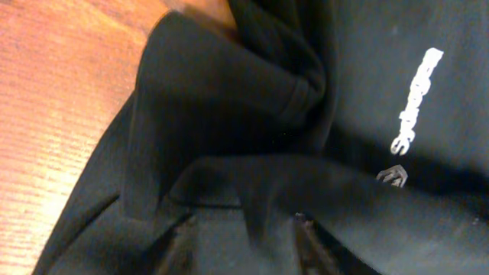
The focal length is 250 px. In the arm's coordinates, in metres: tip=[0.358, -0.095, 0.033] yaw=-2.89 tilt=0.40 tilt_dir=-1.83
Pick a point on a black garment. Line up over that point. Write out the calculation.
Black garment: pixel (228, 100)
Where the gripper would land: (232, 198)
Offset right in the image ≈ -0.002 m
Offset up in the image ≈ 0.050 m
Image right, in the arm's axes = (cos(yaw), sin(yaw)) = (cos(-2.89), sin(-2.89)) = (-0.969, -0.249)
Image up, in the arm's axes = (-sin(yaw), cos(yaw)) = (0.249, -0.969)
Move = offset right · image right + offset up · image up = -0.002 · (-0.969, -0.249) + 0.050 · (0.249, -0.969) = (0.014, -0.048) m
Target = tip + move = (0.358, -0.095) + (0.014, -0.048) = (0.372, -0.143) m
Distance to move = √(0.014² + (-0.048)²) = 0.050 m
Already lined up (within 0.02 m)? 0.050 ≥ 0.02, so no
